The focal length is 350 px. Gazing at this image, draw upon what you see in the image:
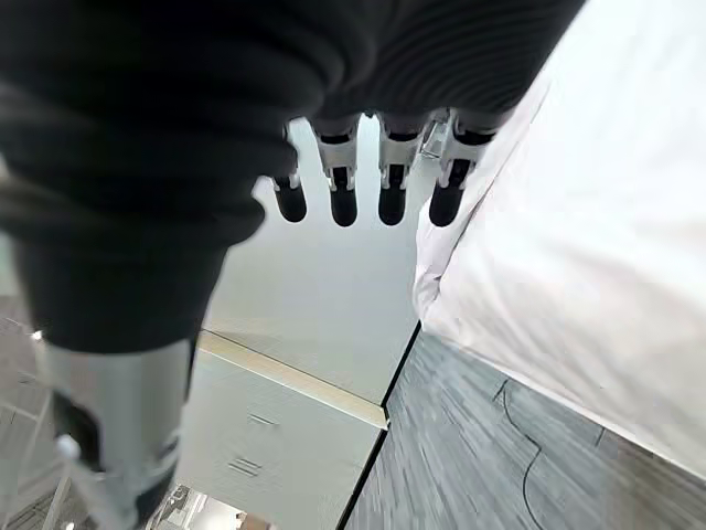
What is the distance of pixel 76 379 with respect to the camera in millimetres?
74

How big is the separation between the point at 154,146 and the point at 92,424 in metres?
0.066

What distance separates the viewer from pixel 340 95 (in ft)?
0.283

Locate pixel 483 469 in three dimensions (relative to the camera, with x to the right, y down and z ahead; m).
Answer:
(0.486, 0.627, 1.153)

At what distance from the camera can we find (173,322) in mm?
76

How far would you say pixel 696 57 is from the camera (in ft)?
0.646

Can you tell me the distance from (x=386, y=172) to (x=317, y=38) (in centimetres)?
10.1

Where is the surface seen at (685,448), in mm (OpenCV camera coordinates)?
(171, 82, 168)

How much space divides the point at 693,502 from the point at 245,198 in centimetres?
87.0

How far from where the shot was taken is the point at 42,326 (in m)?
0.069

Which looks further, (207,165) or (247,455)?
(247,455)

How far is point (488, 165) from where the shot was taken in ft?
1.638

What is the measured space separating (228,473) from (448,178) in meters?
2.764

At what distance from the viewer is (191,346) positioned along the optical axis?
0.087 m

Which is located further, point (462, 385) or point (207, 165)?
point (462, 385)

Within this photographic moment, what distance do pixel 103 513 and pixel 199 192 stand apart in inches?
3.81

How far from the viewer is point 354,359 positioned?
2.599 metres

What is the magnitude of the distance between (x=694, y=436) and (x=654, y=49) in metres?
0.250

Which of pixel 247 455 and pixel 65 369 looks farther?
pixel 247 455

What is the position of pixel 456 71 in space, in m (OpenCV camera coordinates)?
(0.027, -0.048, 0.080)

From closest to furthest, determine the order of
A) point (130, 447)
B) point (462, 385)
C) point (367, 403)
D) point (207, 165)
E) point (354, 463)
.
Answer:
point (207, 165) → point (130, 447) → point (462, 385) → point (354, 463) → point (367, 403)

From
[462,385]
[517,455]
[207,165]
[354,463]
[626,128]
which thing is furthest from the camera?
[354,463]

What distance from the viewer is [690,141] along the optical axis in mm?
179
